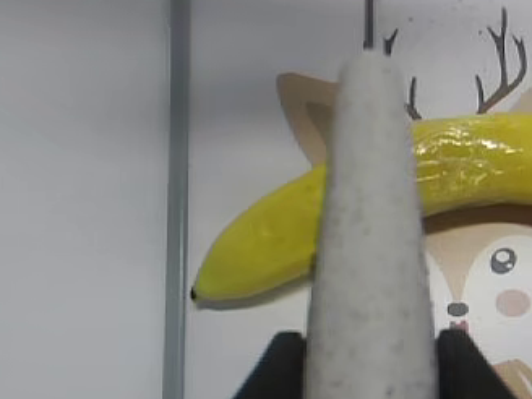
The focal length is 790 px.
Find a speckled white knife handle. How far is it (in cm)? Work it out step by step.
Position in the image: (370, 279)
Edges: (306, 349), (434, 350)
Size in pixels = sqrt((434 - 306)**2 + (350 - 349)**2) = 128 px
Real size ~ 1.7 cm
Depth = focal length * real size / size in pixels = 790 * 1.7 / 128 = 10.5 cm
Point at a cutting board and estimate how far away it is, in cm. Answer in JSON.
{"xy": [266, 18], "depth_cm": 34.2}
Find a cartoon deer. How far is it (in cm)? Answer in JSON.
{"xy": [508, 263], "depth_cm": 31.6}
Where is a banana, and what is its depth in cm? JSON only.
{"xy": [508, 182], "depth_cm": 29.3}
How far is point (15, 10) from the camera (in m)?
0.348
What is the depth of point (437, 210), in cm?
29.9
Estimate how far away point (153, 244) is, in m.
0.325
